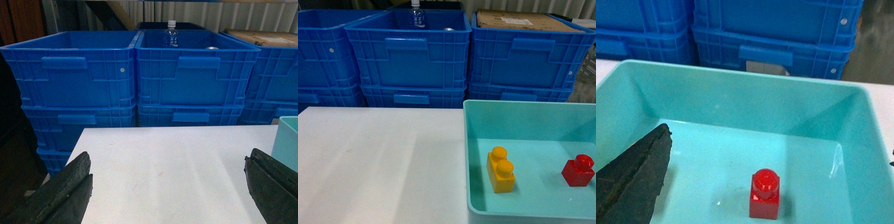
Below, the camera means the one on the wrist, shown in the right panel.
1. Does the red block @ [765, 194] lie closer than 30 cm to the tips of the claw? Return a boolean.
true
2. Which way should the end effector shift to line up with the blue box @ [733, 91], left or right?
left
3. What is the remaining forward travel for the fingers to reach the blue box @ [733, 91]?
8.7 in
